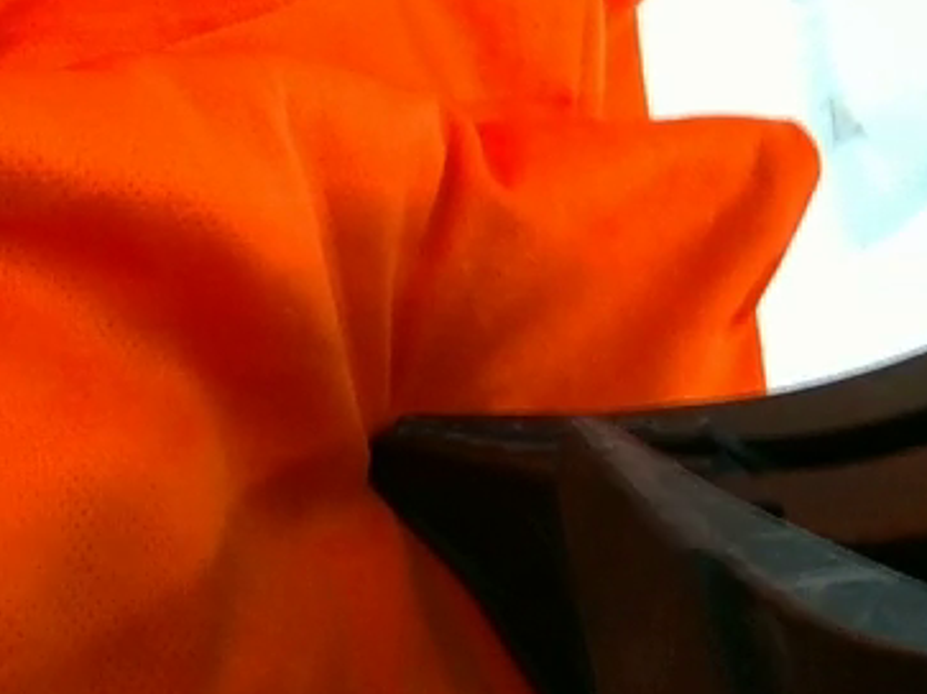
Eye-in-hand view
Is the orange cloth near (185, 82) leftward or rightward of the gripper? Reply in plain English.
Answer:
To center on the orange cloth near (185, 82), the arm must translate left.
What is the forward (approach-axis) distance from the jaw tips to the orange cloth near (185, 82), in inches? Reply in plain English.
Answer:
Along the gripper's pointing direction, the orange cloth near (185, 82) lies ahead of the fingertips by 1.4 inches.
